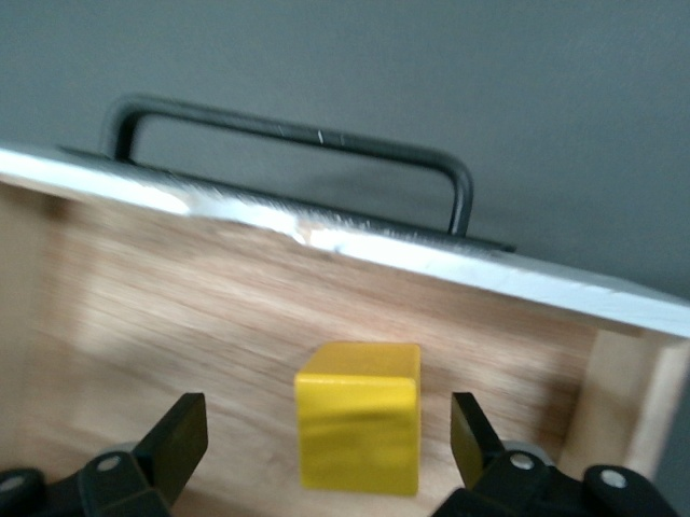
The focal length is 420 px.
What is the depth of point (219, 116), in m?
0.177
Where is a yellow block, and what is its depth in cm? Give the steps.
Location: (358, 432)
Edges: (298, 418), (421, 418)
Size in the image = 421 - 298 = 123 px
True size ≈ 4.6 cm
Distance from the camera = focal length × true size / size in the image = 420 × 4.6 / 123 = 15.7 cm
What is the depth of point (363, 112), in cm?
30.8
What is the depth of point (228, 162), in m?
0.331
